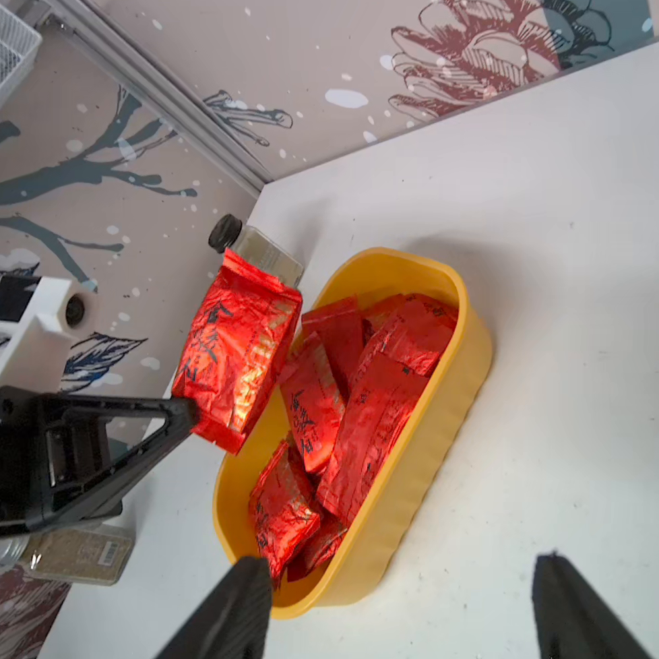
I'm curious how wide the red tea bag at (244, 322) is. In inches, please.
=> 2.3 inches
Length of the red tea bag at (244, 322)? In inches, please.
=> 3.9 inches
